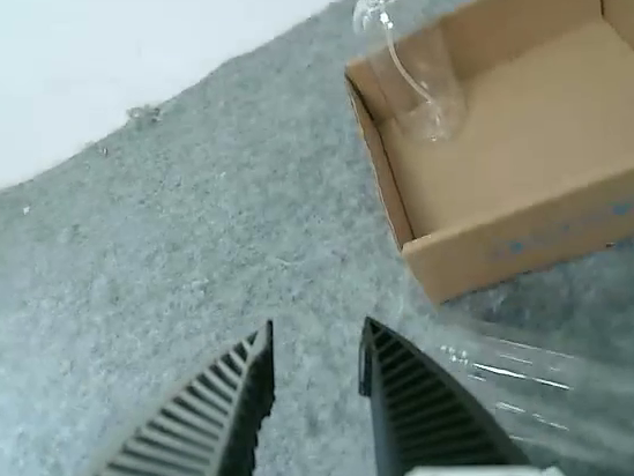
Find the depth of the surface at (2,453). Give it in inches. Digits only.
13.8
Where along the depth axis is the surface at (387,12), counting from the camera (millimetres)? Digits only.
254
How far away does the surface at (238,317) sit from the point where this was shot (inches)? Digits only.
11.9
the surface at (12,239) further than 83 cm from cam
no
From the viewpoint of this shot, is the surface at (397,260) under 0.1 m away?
no
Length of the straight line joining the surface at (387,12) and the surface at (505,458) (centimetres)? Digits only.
22.6
